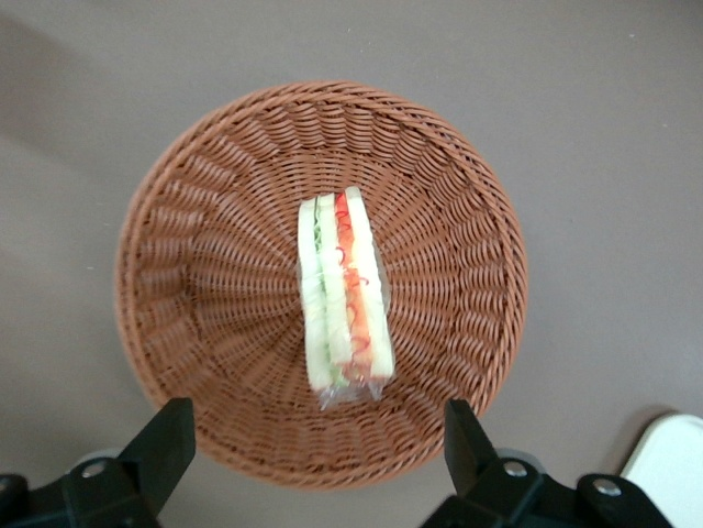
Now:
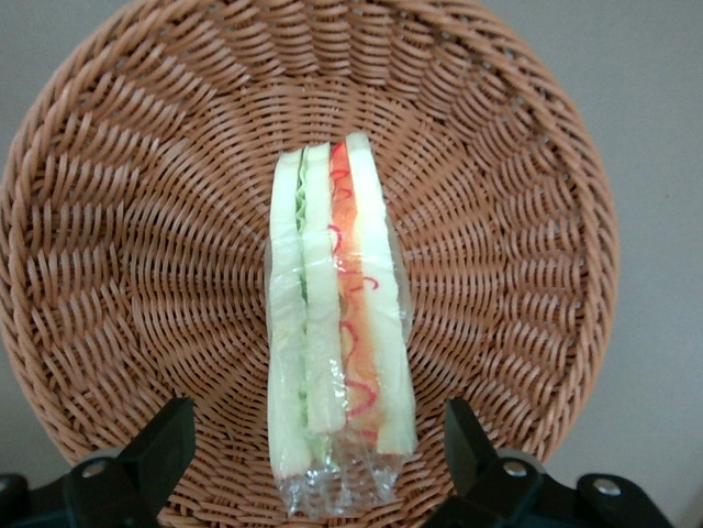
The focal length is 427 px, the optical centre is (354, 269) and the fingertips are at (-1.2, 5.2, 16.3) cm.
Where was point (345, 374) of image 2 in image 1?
[350, 333]
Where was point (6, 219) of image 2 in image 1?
[124, 249]
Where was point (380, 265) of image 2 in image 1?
[370, 271]
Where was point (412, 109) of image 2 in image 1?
[389, 168]
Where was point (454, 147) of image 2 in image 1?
[418, 193]
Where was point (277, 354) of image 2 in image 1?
[309, 323]
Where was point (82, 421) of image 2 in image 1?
[169, 388]
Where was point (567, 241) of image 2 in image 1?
[494, 253]
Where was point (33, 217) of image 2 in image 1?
[141, 248]
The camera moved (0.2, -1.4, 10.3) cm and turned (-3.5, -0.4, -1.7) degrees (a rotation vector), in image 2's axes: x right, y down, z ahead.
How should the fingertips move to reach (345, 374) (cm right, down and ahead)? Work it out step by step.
Same point in image 1: (350, 333)
Lens distortion: small
Corrected for the turn = (350, 333) rotated by (3.5, 0.4, 1.7) degrees = (352, 306)
Shift in y = 306 − 374 = -68 px
Pixels from centre = 306 − 269 = 37 px
Depth = (focal length × move down − pixels from centre × move ahead) / shift = (427 × (-1.4) − 37 × 10.3) / (-68) = (-597.8 − 381.1) / (-68) = -978.9 / (-68) = 14.4 cm
Right of the camera = (x − centre x) × depth / focal length = (345 − 354) × 14.4 / 427 = -0.3 cm
Down from the camera = (y − centre y) × depth / focal length = (374 − 269) × 14.4 / 427 = 3.5 cm
From the fingertips = (right, down, depth) − fingertips = (-0.3, 3.5, 14.4) − (-1.2, 5.2, 16.3) = (0.9, -1.7, -1.9) cm
Is that point where the fingertips would close? no
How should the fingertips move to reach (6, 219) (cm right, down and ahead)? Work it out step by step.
Same point in image 1: (124, 249)
Lens distortion: small
Corrected for the turn = (124, 249) rotated by (3.5, 0.4, 1.7) degrees = (128, 216)
Shift in x = 128 − 6 = 122 px
Pixels from centre = 128 − 354 = -226 px
Depth = (focal length × move right − pixels from centre × move ahead) / shift = (427 × 0.2 − (-226) × 10.3) / 122 = (85.4 − (-2327.8)) / 122 = 2413.2 / 122 = 19.8 cm
Right of the camera ≈ -16.3 cm
Down from the camera ≈ -2.4 cm
From the fingertips = (right, down, depth) − fingertips = (-16.3, -2.4, 19.8) − (-1.2, 5.2, 16.3) = (-15.1, -7.6, 3.5) cm
Is that point where the fingertips would close? no
